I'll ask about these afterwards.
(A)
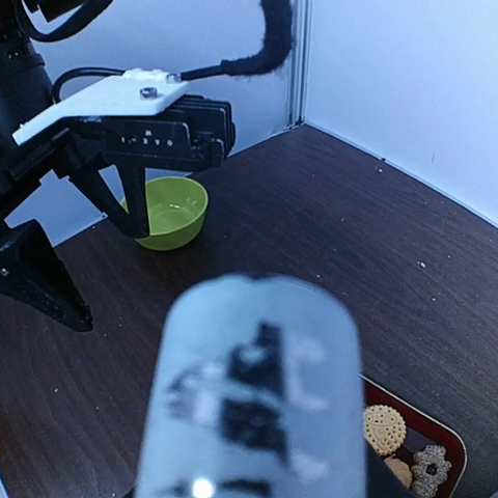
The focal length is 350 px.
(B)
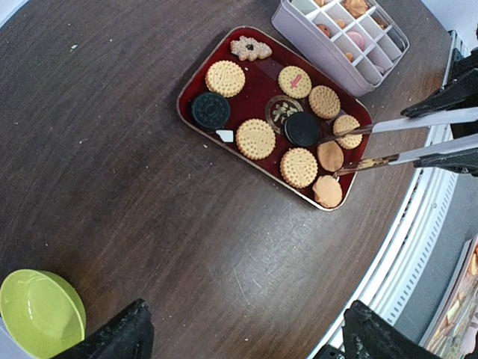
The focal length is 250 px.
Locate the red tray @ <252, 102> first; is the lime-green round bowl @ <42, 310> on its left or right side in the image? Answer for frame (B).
left

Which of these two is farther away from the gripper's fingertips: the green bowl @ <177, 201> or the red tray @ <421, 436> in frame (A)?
the green bowl

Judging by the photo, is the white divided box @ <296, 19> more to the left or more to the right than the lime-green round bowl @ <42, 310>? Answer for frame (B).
right

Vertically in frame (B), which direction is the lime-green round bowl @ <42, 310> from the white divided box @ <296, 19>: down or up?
down

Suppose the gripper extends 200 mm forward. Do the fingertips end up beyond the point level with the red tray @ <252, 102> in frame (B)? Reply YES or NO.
NO

